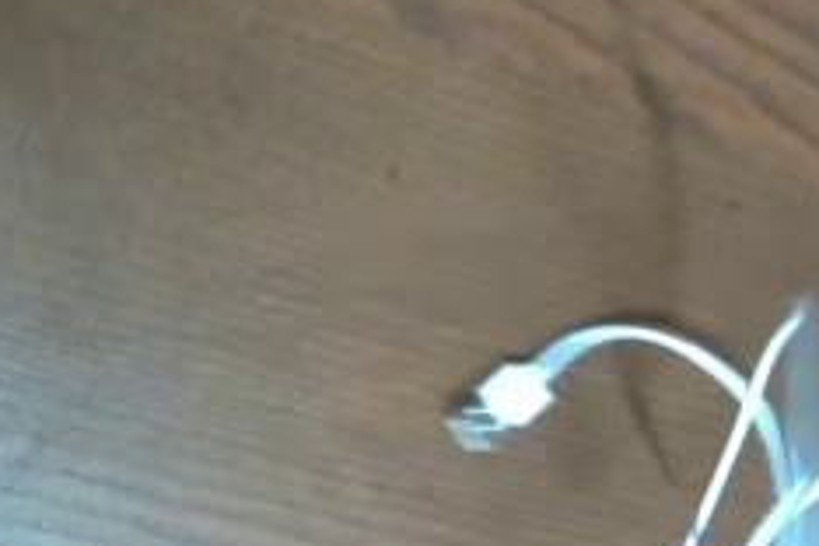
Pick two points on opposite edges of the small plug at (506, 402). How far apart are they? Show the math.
Actual span ≈ 3.2 cm
Endpoints: (458, 442), (542, 373)
Span in pixels = √((542 − 458)² + (442 − 373)²) = 109 px
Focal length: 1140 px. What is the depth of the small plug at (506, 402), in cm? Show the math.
Distance from the camera = focal length × actual span ÷ span in pixels = 1140 × 3.2 ÷ 109 = 33.5 cm
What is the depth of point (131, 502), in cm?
29.6
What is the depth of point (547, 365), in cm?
33.8
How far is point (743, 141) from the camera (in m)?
0.360
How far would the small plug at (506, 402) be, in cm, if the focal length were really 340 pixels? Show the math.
Distance from the camera = focal length × actual span ÷ span in pixels = 340 × 3.2 ÷ 109 = 10.0 cm
